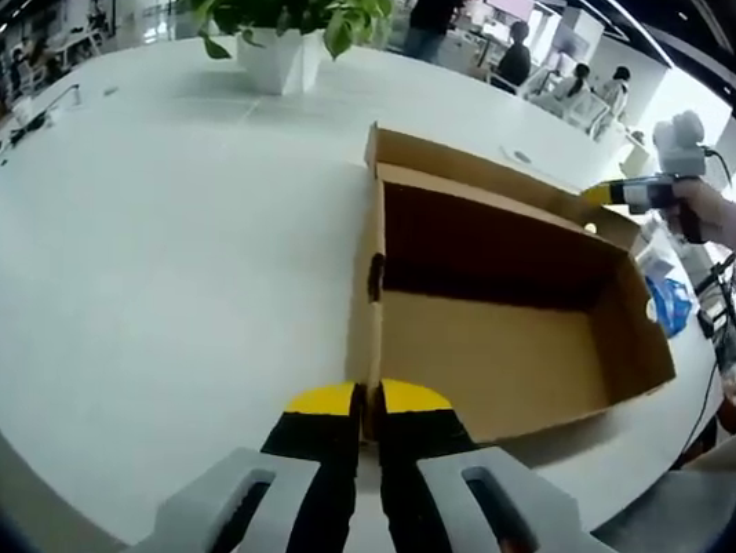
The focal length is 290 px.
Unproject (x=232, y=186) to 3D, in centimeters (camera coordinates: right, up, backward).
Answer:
(-14.4, 9.2, -27.3)

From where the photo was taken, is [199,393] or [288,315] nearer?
[199,393]

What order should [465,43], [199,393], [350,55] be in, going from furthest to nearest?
1. [465,43]
2. [350,55]
3. [199,393]

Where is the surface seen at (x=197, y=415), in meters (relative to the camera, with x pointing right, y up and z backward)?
(-0.113, -0.095, -0.154)

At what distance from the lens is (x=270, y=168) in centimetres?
30.1

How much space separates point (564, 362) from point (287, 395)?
9.49 inches

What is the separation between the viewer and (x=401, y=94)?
524 mm

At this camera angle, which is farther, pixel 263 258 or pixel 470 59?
pixel 470 59

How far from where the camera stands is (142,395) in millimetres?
148

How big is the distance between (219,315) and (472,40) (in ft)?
10.452

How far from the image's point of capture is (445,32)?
6.262 ft

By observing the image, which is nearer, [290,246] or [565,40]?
[290,246]

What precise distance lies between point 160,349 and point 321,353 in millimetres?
123

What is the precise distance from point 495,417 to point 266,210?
268 mm

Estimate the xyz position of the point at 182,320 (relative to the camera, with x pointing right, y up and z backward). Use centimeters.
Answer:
(-14.0, -3.6, -18.7)

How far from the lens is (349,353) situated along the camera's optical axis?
8.12 inches

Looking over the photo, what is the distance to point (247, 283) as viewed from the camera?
21.9 centimetres

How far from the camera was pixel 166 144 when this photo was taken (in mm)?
295

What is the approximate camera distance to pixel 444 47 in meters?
2.102

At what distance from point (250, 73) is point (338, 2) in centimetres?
19.9

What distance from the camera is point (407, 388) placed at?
0.326 feet

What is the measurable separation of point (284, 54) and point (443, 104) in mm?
361

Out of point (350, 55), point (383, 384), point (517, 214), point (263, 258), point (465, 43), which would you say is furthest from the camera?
point (465, 43)
